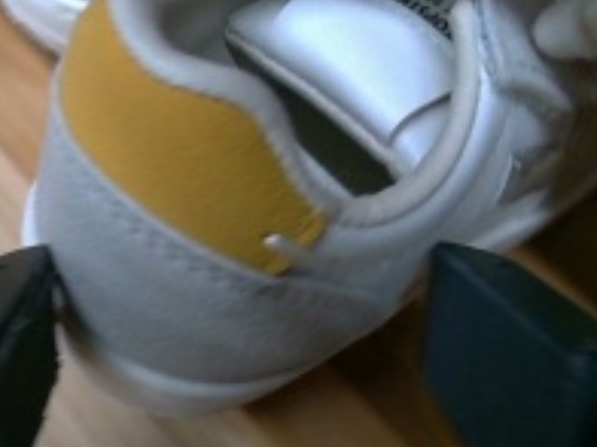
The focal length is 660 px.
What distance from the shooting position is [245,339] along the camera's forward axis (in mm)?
87

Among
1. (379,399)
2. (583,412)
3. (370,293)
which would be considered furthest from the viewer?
(379,399)

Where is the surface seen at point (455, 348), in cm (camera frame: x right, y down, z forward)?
(2.0, 1.7, 9.1)

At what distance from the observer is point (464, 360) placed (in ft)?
0.294

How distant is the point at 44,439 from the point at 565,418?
0.094m

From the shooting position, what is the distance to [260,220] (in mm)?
80

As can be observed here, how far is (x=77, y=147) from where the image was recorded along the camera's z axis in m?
0.080

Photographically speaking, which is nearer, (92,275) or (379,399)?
(92,275)

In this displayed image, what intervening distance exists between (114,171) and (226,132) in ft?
0.048

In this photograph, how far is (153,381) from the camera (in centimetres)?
9.1

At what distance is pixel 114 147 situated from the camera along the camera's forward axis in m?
0.078

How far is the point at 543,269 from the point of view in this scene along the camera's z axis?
6.58 inches

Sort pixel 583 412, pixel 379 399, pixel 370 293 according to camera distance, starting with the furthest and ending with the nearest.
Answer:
pixel 379 399 → pixel 370 293 → pixel 583 412

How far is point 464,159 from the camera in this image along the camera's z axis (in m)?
0.096

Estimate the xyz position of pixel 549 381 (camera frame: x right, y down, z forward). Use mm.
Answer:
(26, 17, 75)

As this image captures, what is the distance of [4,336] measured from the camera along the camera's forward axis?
0.070 metres

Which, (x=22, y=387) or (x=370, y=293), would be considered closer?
(x=22, y=387)

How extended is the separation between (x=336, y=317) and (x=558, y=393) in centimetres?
2.9

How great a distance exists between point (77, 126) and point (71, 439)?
72 millimetres

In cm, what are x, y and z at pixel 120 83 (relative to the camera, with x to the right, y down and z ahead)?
(-2.1, -1.7, 7.8)

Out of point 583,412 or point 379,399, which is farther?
point 379,399

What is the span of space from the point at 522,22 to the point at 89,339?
2.99 inches

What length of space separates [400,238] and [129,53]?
0.141ft
